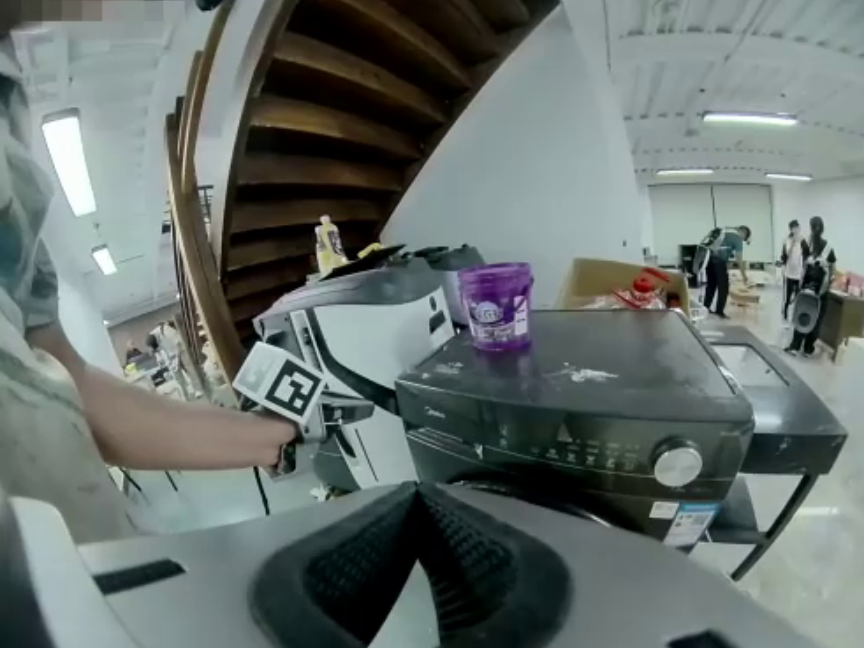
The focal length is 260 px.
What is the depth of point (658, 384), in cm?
32.0
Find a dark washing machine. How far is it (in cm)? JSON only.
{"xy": [620, 421], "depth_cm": 29.2}
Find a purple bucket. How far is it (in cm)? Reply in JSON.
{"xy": [495, 293], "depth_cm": 52.7}
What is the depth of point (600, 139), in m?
1.10
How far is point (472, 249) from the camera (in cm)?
146.3
